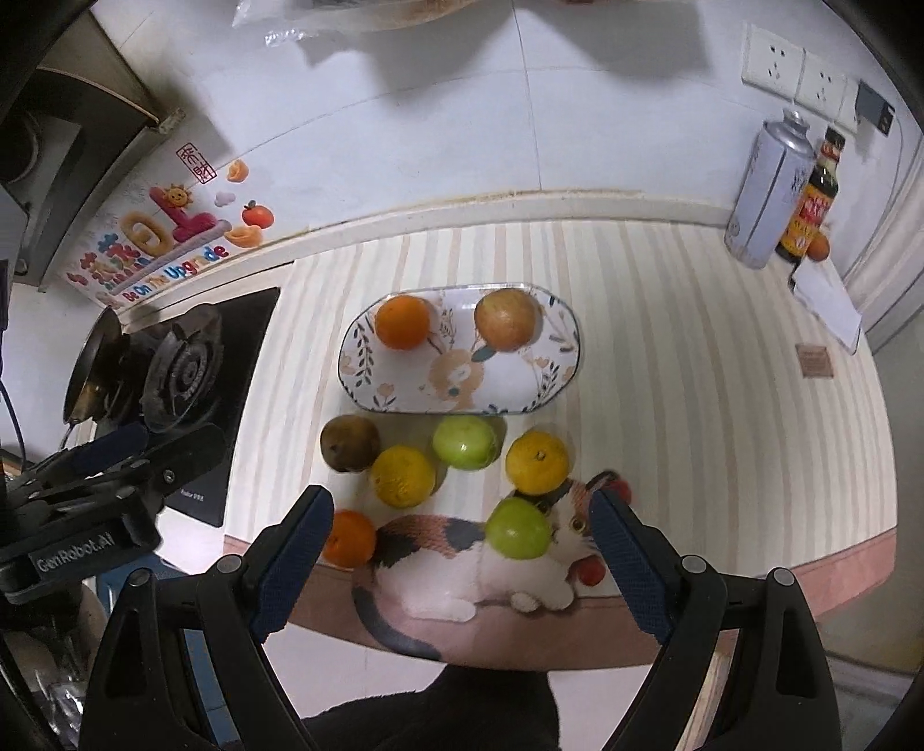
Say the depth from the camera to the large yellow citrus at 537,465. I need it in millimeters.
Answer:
293 millimeters
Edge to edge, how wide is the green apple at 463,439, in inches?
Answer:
2.4 inches
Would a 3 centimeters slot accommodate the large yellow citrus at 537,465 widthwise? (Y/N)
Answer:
N
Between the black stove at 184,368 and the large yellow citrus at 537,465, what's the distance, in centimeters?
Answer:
62.4 centimeters
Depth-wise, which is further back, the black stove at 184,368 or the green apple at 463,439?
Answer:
the black stove
